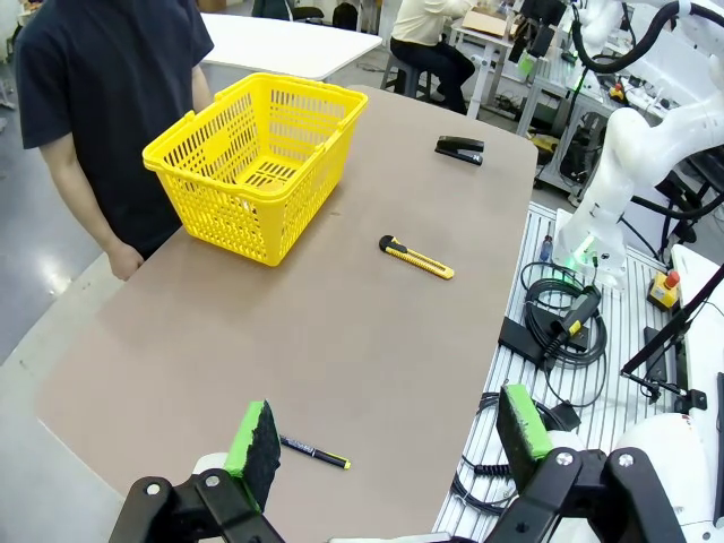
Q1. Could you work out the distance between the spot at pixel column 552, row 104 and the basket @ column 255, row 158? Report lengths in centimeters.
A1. 279.1 cm

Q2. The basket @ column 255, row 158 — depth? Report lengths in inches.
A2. 33.0 in

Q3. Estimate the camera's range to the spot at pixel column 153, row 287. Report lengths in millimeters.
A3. 624 mm

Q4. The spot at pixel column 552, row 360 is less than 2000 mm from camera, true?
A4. yes

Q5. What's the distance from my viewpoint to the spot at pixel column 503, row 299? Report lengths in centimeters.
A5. 68.4 cm

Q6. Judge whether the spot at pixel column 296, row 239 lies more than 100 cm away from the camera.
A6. no

